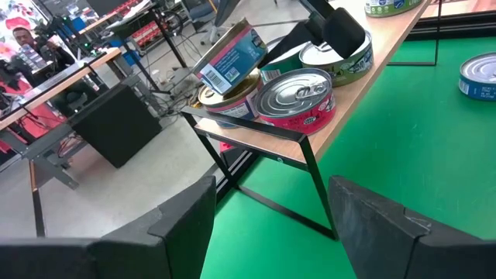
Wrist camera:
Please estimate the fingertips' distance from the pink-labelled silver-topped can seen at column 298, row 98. Around 166 mm to the pink-labelled silver-topped can seen at column 298, row 98.
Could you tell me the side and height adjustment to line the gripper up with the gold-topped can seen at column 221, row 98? Move 45 mm left and 2 mm up.
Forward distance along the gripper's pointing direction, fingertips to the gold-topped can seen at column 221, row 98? About 199 mm.
